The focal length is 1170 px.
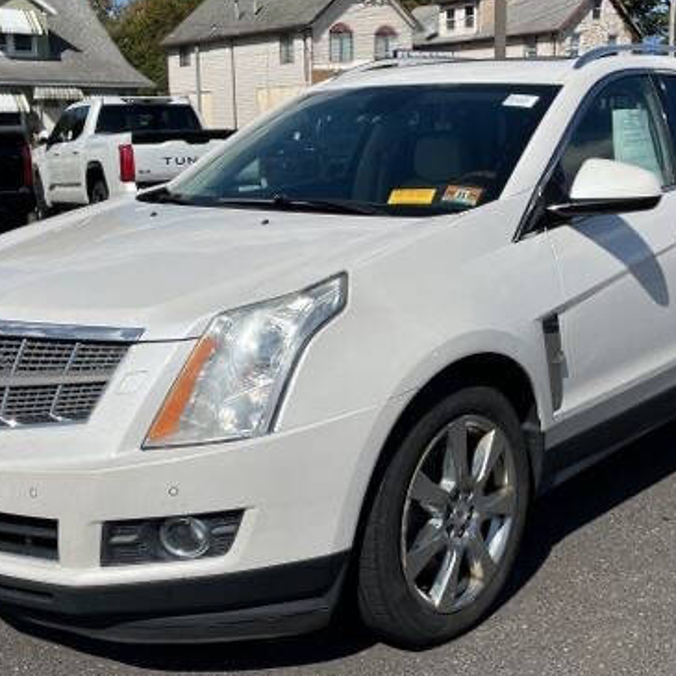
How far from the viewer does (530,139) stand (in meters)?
3.97

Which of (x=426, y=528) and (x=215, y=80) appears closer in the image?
(x=426, y=528)

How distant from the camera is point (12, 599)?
3091mm

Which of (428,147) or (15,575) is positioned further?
(428,147)

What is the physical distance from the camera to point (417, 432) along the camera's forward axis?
3246 mm

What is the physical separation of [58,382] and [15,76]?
43.8 meters

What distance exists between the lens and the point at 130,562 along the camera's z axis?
9.77ft

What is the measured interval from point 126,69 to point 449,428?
152 ft

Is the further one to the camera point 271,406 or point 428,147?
point 428,147

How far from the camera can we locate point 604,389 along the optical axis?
4038 millimetres

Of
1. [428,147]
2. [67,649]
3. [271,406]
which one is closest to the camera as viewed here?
[271,406]

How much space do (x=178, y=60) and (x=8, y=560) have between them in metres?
59.3

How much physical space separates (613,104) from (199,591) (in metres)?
2.49

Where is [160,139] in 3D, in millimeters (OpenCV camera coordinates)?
(-2538, -2826, 16941)

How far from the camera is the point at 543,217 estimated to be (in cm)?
379

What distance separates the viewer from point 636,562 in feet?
13.4

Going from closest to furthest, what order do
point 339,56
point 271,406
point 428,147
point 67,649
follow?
point 271,406 < point 67,649 < point 428,147 < point 339,56

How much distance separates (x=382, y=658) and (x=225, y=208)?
1690 millimetres

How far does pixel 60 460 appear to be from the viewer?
2.94 meters

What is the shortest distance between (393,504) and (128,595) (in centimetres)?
75

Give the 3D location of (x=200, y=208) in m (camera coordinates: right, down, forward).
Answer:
(-0.49, -0.47, 4.26)

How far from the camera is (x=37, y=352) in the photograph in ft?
10.2

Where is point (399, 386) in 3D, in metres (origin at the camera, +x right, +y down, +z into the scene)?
(0.16, 0.13, 3.14)
